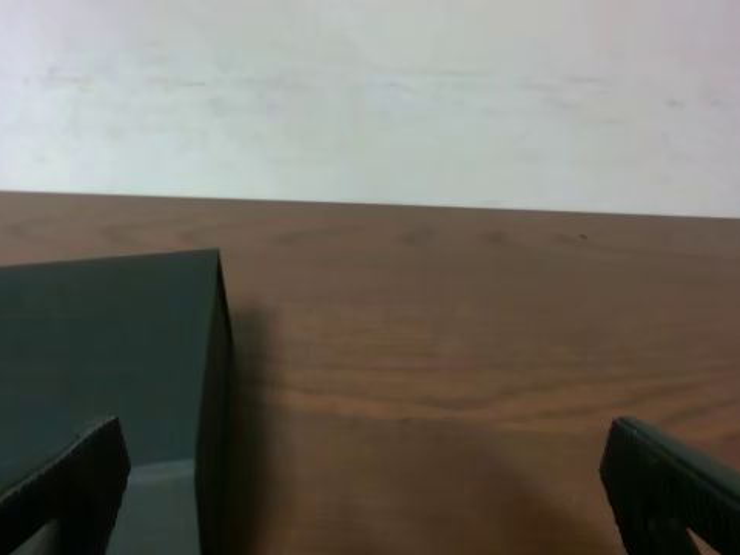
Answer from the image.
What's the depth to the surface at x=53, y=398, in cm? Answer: It's roughly 21.9 centimetres from the lens.
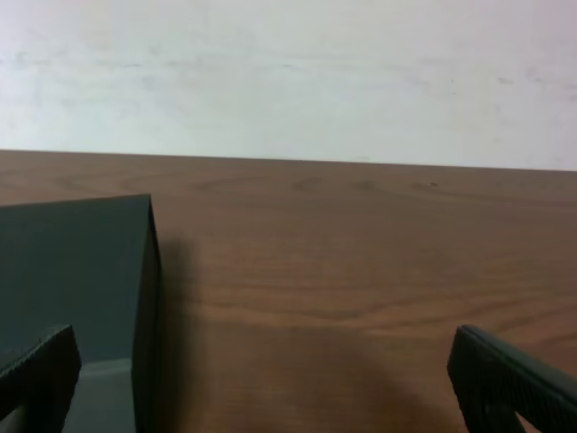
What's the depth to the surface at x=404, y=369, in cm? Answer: It's roughly 29.2 centimetres from the lens.
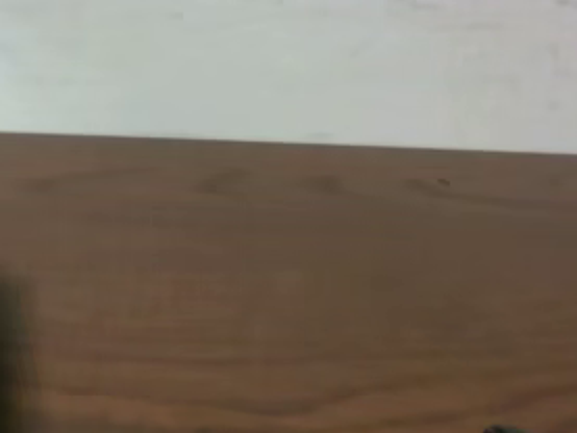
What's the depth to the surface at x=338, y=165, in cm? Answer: It's roughly 59.2 centimetres from the lens.
